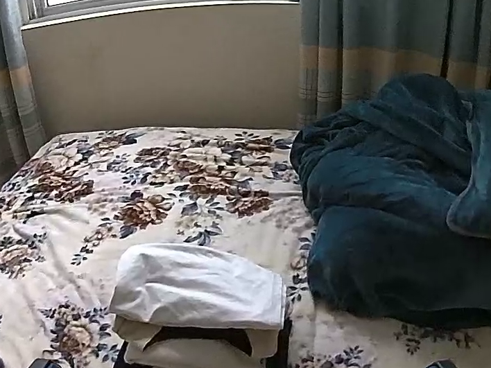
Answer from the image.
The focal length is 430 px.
How far away does the white garment at column 169, row 284 sit from the point where this was shot (millimeters)? Tell me briefly.
Maybe 750 millimeters.
How much length does the white garment at column 169, row 284 have (millimeters)? Answer in a sentence.
I'd guess 301 millimeters.
Quick one: depth of the blanket at column 454, row 209 (millimeters)? Answer in a sentence.
The blanket at column 454, row 209 sits about 786 millimeters away.
